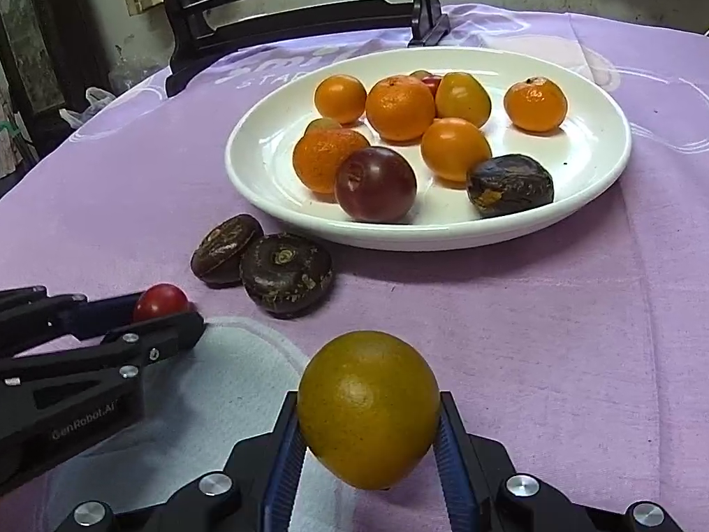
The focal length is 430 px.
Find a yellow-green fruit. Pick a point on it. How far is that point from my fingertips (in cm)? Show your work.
Where the fingertips would meet: at (375, 413), depth ≈ 12.9 cm
Yellow-green fruit: at (369, 398), depth ≈ 10.0 cm
Ahead = object depth − fingertip depth = 10.0 − 12.9 = -2.9 cm
Right of the fingertips ≈ -0.2 cm
Down from the fingertips ≈ -1.2 cm
Distance = √(ahead² + right² + down²) = √((-2.9)² + (-0.2)² + (-1.2)²) = 3.1 cm
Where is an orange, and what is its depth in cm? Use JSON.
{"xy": [455, 145], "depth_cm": 21.2}
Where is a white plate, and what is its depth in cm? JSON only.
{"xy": [583, 158], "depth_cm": 23.0}
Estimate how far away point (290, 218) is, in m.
0.188
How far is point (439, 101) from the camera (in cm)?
25.7
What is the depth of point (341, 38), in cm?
47.9
